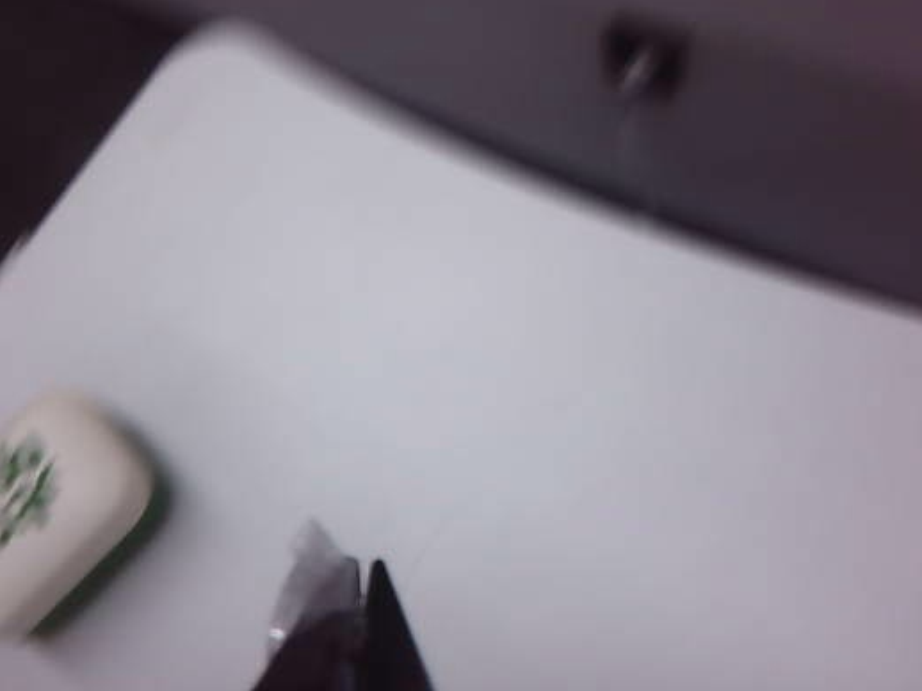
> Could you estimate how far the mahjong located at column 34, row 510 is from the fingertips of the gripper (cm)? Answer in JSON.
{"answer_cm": 36.1}
